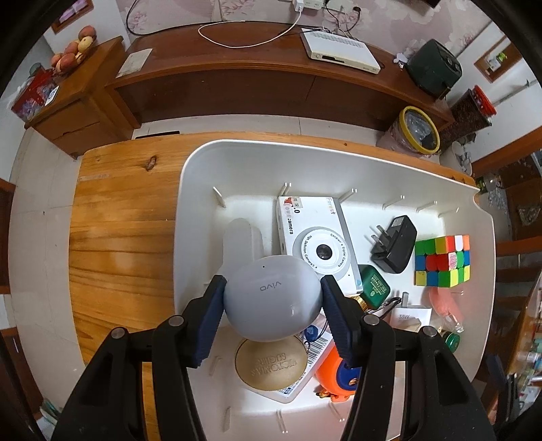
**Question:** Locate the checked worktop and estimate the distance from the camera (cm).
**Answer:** I'd need a view that shows the checked worktop, and this one doesn't.

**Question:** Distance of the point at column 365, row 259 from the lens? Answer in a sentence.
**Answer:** The camera is separated from the point at column 365, row 259 by 19 cm.

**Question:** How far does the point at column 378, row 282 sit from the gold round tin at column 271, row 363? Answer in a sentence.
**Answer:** The point at column 378, row 282 lies at a distance from the gold round tin at column 271, row 363 of about 11 cm.

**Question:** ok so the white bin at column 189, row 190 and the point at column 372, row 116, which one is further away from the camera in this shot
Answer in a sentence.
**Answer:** Checking the white bin at column 189, row 190 against the point at column 372, row 116, the farther from the camera turns out to be the point at column 372, row 116.

